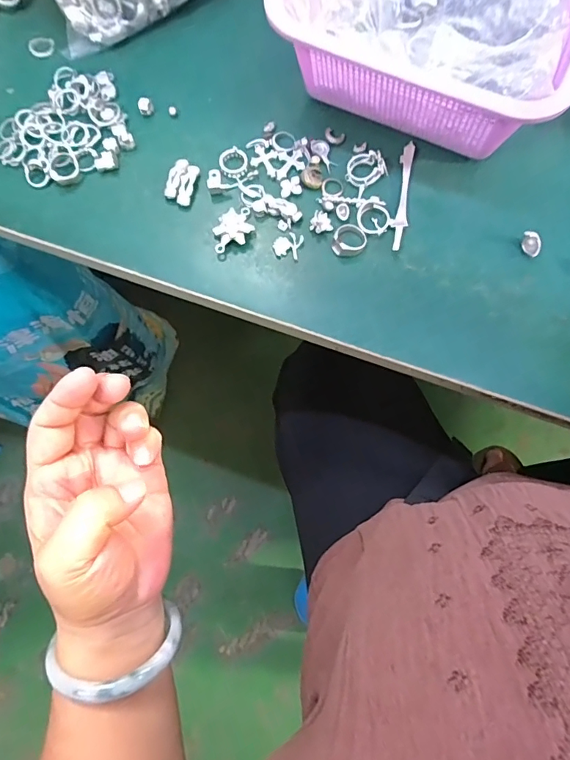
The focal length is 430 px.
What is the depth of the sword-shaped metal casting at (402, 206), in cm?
34.3
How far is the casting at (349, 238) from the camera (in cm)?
33.4
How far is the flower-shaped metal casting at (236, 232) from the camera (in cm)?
33.7
